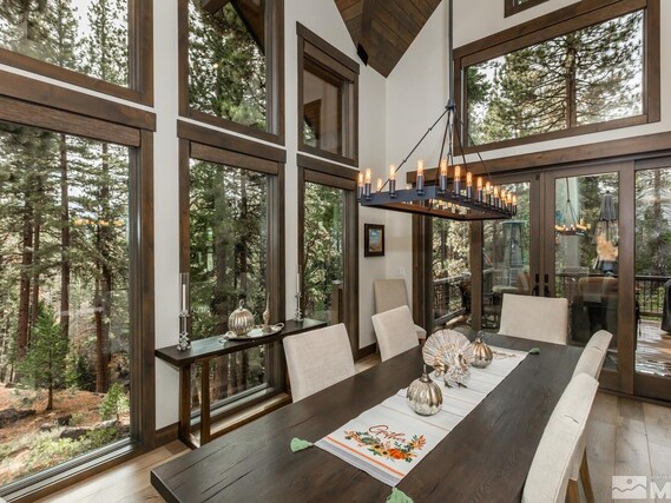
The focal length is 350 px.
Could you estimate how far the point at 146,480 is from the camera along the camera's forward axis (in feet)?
7.38

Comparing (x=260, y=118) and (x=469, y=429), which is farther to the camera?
(x=260, y=118)

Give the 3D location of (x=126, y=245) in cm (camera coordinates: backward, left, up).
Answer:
(-256, 154, 4)

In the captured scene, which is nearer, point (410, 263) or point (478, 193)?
point (478, 193)

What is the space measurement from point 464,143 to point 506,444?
12.7 feet

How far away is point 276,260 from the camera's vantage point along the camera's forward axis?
3.58m

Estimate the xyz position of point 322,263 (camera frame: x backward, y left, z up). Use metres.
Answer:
(-4.33, 0.16, -0.15)

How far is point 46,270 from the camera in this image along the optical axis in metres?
2.22

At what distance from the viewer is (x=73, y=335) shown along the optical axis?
91.8 inches

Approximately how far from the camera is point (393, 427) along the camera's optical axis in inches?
58.8

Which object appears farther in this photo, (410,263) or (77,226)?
(410,263)

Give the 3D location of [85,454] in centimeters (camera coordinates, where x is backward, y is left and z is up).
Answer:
(-236, 169, -137)

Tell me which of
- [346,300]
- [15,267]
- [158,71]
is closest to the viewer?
[15,267]

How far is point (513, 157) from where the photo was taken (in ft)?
13.3

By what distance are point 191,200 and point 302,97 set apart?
1825 mm

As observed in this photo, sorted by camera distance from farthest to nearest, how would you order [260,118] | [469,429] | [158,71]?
[260,118]
[158,71]
[469,429]

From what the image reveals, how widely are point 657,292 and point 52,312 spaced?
203 inches

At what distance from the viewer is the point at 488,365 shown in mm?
2283

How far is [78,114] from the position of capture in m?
2.25

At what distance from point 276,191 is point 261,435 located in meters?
2.58

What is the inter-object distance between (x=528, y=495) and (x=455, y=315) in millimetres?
3971

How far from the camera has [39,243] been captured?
2183 millimetres

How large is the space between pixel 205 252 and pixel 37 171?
1240mm
